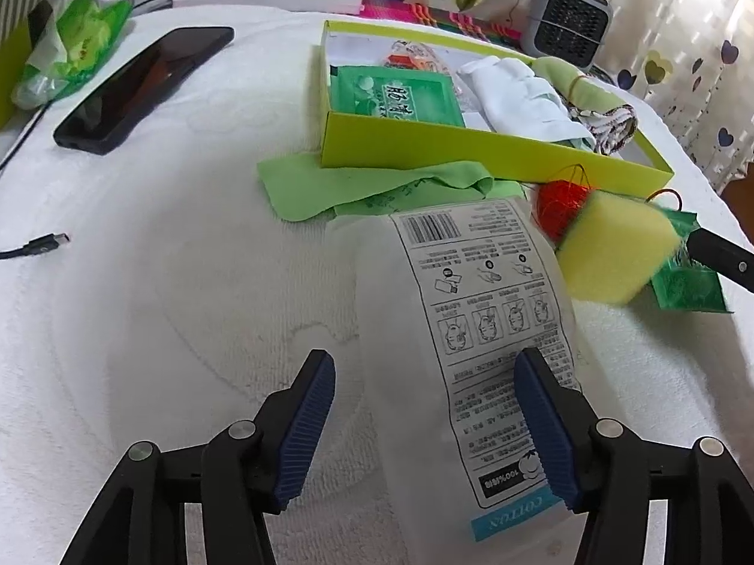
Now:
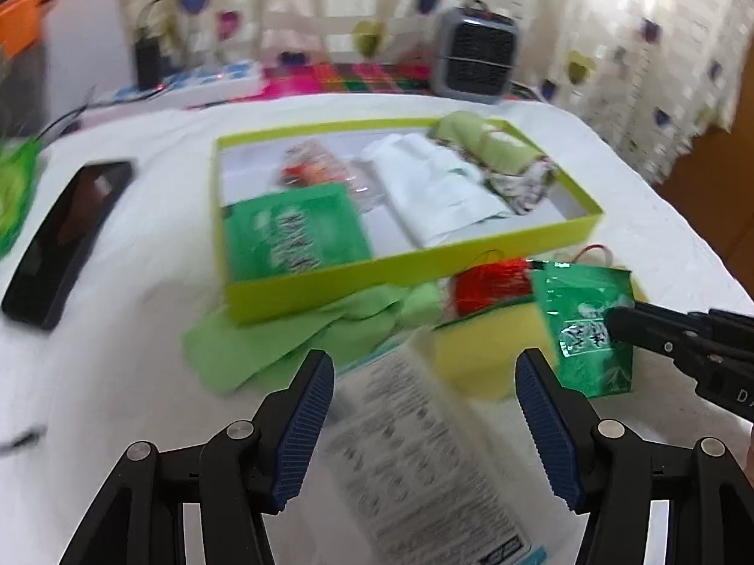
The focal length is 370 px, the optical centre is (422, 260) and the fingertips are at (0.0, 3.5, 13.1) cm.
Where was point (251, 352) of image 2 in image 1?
[333, 188]
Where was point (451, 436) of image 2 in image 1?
[546, 290]
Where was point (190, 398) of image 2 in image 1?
[254, 221]
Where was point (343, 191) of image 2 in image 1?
[447, 82]
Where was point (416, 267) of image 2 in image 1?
[509, 155]
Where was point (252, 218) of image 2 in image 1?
[358, 80]
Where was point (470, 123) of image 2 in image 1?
[563, 67]
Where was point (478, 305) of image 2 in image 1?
[566, 206]
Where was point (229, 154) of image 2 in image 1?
[332, 39]
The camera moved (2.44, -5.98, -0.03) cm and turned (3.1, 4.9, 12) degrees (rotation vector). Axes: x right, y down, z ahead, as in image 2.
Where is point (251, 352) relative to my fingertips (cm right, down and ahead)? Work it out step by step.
In image 1: (333, 188)
Lens distortion: too large to triangulate
Depth ≈ 16.8 cm
Right of the camera ≈ -8.6 cm
Down from the camera ≈ 4.6 cm
Offset = (right, down, depth) − fingertips = (-8.6, 4.6, 16.8) − (0.0, 3.5, 13.1) = (-8.6, 1.1, 3.7) cm
Between the fingers? no
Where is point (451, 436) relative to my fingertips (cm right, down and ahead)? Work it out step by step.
In image 1: (546, 290)
Lens distortion: too large to triangulate
Depth ≈ 13.2 cm
Right of the camera ≈ 1.1 cm
Down from the camera ≈ 6.9 cm
Offset = (right, down, depth) − fingertips = (1.1, 6.9, 13.2) − (0.0, 3.5, 13.1) = (1.1, 3.4, 0.1) cm
Between the fingers? no
